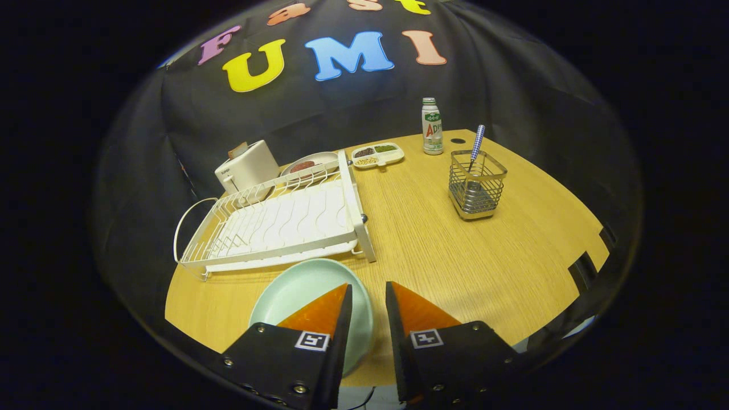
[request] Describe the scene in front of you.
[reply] You are facing a light wooden table with a white wire dish rack, a round pale-green plate, a bottle, a metal mesh holder and a white toaster-like appliance on it. Behind the table hangs a dark cloth with colourful letters. Your two gripper fingers, with orange parts and square markers, reach in from the bottom of the view.
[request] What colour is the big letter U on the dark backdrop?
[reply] It is yellow.
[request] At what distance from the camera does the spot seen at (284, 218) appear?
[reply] 390 mm
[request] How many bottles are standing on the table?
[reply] There is one bottle on the table.
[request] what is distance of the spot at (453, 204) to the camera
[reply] 317 mm
